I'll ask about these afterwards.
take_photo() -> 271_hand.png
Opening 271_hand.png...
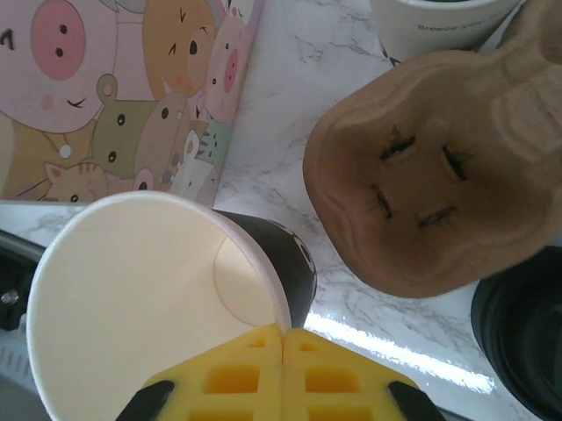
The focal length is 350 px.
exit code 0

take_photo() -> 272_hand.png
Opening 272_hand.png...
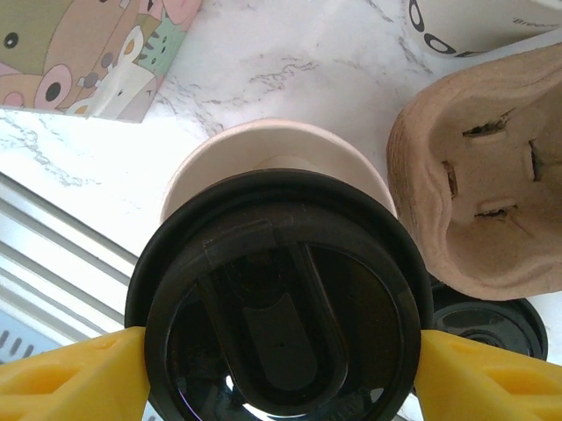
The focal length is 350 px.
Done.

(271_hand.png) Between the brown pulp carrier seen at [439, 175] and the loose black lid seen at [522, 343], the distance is 9.3 cm.
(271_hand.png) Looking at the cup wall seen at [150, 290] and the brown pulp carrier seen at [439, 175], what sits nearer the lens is the cup wall.
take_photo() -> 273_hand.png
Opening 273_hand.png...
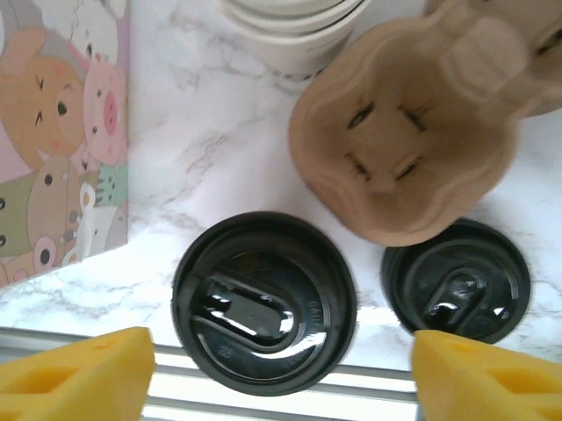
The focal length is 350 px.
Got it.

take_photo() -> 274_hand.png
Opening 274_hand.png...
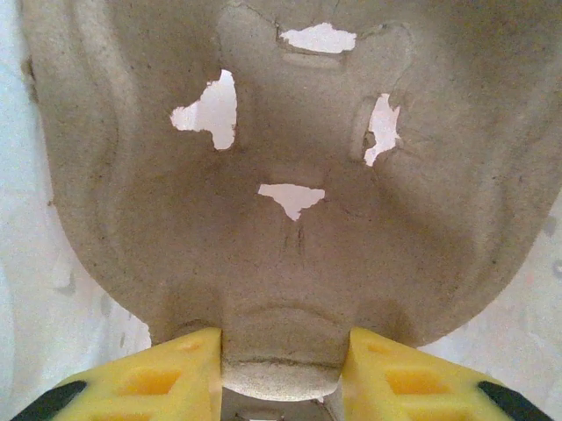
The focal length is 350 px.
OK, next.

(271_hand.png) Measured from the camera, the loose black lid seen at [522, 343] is 16.4 cm away.
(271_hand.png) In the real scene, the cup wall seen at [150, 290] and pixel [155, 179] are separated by 7.5 cm, point to point.
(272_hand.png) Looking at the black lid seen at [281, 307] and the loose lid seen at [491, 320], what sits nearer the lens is the black lid.
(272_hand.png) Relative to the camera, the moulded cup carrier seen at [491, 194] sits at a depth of 18.7 cm.
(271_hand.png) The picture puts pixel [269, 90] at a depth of 26.8 cm.
